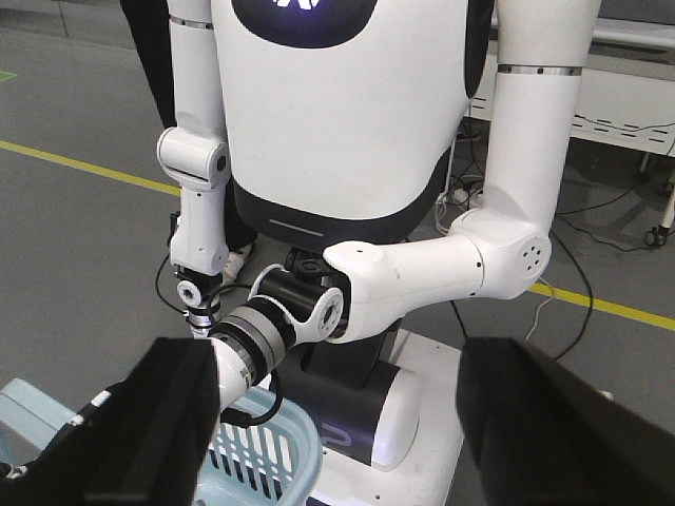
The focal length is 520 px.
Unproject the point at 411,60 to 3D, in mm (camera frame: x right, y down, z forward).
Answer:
(73, -171, 504)

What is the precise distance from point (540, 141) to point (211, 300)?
63.6cm

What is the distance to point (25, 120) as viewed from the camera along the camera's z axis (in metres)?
2.929

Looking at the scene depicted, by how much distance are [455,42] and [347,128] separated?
0.439 feet

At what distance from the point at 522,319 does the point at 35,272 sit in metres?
1.682

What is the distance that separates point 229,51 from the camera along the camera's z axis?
0.572m

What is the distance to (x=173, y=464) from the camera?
0.089 meters

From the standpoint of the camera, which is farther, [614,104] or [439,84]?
[614,104]

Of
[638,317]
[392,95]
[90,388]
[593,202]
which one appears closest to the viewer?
[392,95]

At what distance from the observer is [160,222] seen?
83.08 inches

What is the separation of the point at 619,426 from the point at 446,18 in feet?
1.575

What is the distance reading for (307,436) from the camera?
17.83 inches

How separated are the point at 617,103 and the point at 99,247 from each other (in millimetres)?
2086

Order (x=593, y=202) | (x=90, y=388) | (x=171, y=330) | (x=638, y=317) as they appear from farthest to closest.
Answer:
(x=593, y=202) → (x=638, y=317) → (x=171, y=330) → (x=90, y=388)

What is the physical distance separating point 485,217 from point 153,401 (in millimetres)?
542

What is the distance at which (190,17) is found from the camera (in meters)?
0.674

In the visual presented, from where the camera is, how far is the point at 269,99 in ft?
1.844

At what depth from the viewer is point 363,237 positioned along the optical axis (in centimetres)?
61.0

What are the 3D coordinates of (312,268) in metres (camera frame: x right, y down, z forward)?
(-0.022, 0.030, 0.487)

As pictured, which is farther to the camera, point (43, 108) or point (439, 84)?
point (43, 108)

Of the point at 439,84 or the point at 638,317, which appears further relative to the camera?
the point at 638,317

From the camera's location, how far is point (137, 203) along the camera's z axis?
2.228 m

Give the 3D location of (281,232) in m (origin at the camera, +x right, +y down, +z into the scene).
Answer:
(-0.070, -0.005, 0.650)
